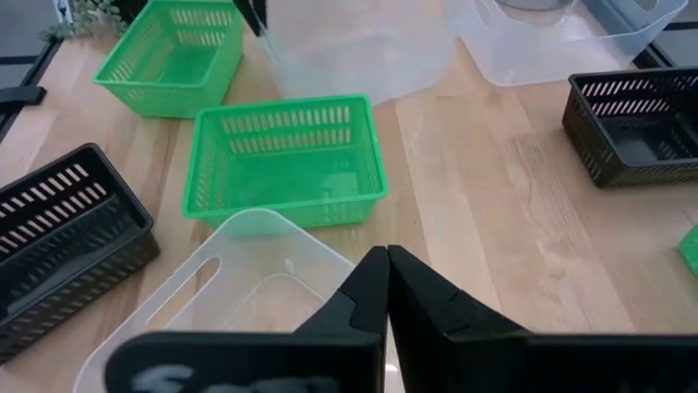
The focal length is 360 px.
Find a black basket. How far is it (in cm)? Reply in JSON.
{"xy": [76, 222], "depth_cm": 30.9}
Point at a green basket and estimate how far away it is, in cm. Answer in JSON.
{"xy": [166, 71], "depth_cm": 42.1}
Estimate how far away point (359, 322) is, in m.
0.061
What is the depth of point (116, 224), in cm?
30.8
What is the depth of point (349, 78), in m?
0.414
